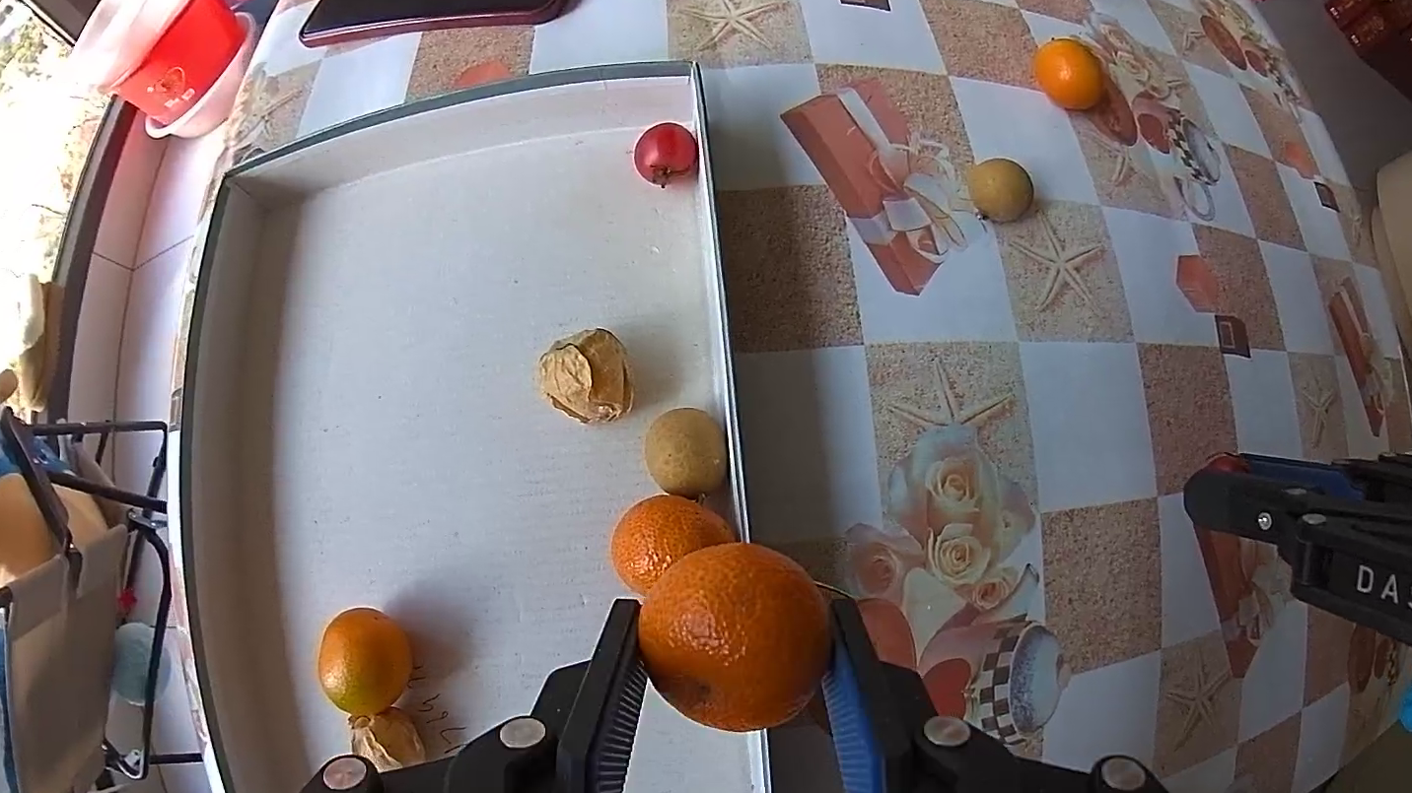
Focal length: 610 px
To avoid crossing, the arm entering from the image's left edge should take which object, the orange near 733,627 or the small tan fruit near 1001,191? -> the orange
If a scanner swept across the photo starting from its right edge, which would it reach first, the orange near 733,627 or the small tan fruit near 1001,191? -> the small tan fruit
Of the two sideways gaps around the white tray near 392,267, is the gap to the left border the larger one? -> no
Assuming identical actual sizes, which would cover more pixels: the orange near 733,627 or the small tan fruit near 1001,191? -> the orange
